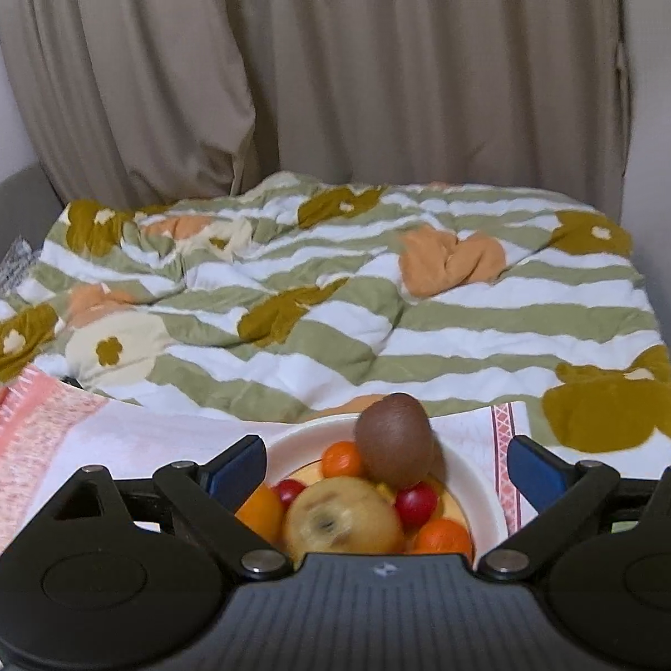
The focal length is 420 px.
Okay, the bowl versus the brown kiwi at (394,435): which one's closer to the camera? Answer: I'd say the brown kiwi.
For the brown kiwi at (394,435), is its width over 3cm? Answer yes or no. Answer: yes
